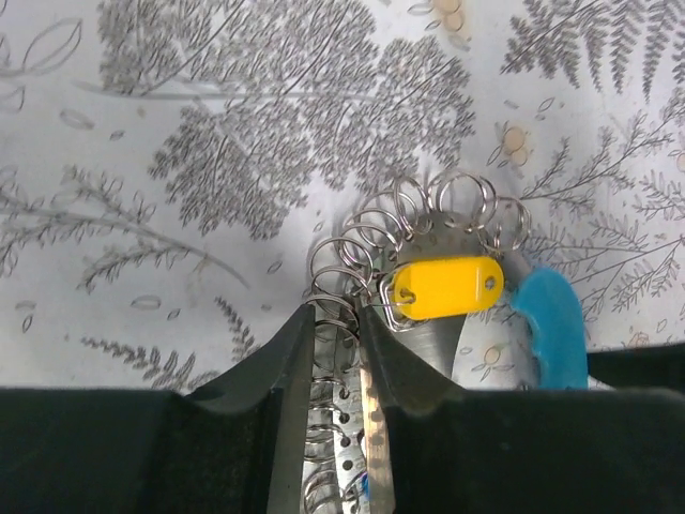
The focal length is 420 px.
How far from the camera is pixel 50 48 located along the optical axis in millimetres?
118

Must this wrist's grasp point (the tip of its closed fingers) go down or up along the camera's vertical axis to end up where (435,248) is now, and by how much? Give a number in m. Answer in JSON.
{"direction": "up", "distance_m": 0.024}

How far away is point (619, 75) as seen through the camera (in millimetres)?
184

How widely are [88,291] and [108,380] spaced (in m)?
0.030

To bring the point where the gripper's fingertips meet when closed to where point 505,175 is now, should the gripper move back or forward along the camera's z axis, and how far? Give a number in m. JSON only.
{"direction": "forward", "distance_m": 0.023}

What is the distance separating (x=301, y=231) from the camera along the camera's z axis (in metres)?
0.149

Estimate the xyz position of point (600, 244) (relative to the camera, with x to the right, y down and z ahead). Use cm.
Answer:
(12.1, -0.8, 19.5)

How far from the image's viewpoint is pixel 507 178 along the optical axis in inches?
6.82

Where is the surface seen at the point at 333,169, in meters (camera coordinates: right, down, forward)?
(-0.004, -0.033, 0.149)

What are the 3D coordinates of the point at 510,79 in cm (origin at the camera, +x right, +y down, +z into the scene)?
(6.7, -7.4, 16.7)

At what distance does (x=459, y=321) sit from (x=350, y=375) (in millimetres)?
52

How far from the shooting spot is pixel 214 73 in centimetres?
13.3

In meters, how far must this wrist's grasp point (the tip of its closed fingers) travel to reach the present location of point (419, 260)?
0.039

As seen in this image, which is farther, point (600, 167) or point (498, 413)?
point (600, 167)

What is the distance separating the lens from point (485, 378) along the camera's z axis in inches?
7.25

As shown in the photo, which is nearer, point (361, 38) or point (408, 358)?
point (408, 358)

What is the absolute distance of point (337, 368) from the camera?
15.9 cm

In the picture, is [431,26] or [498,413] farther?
[431,26]

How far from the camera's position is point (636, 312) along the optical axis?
0.209 meters

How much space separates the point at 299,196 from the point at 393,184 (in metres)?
0.036

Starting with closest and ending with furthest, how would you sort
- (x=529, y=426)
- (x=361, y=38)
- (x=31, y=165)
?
(x=529, y=426), (x=31, y=165), (x=361, y=38)

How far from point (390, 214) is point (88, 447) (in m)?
0.136

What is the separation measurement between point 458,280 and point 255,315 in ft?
0.252

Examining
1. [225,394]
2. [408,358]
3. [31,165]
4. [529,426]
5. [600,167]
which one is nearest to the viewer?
[529,426]

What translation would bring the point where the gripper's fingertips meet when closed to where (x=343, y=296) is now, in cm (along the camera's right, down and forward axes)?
(0.3, -0.6, 0.7)

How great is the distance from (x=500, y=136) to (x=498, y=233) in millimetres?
40

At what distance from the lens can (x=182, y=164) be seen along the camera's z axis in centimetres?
13.3
